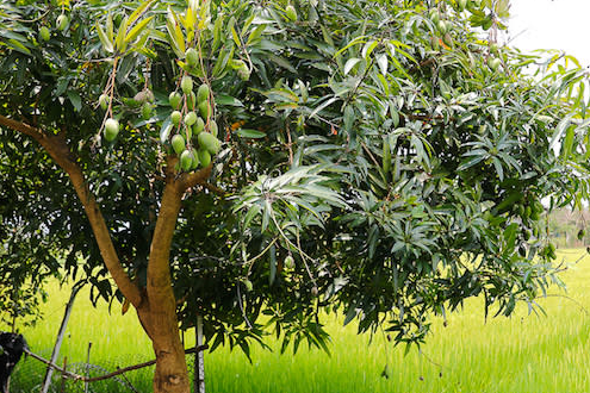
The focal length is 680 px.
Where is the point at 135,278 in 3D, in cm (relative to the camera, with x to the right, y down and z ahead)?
(-75, 39, 336)

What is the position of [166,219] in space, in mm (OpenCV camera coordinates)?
(-488, 87, 2683)

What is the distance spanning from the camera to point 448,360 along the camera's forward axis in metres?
5.22

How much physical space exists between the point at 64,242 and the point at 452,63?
7.08 feet

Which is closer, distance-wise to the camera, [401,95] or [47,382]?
[401,95]

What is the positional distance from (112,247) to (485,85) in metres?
1.68

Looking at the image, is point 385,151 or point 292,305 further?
point 292,305

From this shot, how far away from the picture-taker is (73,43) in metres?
2.20

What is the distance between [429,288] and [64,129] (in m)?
1.62

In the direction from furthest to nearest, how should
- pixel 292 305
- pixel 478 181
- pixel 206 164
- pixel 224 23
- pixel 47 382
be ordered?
pixel 47 382
pixel 292 305
pixel 478 181
pixel 224 23
pixel 206 164

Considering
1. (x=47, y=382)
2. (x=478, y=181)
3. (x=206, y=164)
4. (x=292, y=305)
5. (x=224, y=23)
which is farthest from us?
(x=47, y=382)

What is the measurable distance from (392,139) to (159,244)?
1.13m

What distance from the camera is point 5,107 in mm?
3035

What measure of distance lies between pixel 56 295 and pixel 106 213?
858 centimetres

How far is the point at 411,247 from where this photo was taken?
2.09 meters

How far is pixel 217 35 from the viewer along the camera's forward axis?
1.68m

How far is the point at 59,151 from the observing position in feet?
9.18

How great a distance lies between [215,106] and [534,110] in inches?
46.6

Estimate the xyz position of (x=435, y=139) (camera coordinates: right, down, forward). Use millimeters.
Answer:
(517, -208, 2463)

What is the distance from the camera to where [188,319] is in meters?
3.39

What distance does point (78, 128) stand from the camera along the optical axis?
279 centimetres

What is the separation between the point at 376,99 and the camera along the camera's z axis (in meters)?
1.97
